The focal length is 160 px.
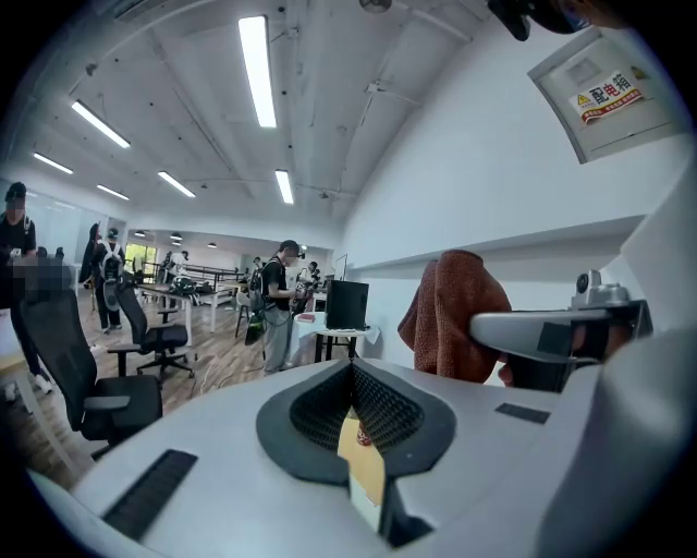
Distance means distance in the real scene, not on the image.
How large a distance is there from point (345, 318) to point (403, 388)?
1.59 metres

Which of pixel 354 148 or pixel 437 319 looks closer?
pixel 437 319

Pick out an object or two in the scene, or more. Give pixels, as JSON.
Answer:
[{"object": "pale grey box", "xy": [659, 104]}, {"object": "small white label", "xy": [607, 97]}]

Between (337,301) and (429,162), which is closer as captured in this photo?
(429,162)

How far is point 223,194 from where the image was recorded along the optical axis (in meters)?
3.91

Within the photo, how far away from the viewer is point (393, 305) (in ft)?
5.60

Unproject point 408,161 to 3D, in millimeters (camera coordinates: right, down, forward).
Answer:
(610, -1178, 1420)

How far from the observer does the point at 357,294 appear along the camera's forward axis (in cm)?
165.2

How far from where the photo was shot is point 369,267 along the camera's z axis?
235.8 centimetres

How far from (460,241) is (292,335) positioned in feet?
5.74

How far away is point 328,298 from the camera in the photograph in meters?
1.64

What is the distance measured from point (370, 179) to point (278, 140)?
177.7cm

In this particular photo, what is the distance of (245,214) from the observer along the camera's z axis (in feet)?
13.78

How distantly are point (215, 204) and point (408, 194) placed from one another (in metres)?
5.36

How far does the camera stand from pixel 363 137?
6.397 ft

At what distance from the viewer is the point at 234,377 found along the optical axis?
1.49 m

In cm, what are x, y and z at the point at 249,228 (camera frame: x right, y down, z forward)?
(-289.4, -143.9, 429.1)

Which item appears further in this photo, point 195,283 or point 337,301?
point 195,283
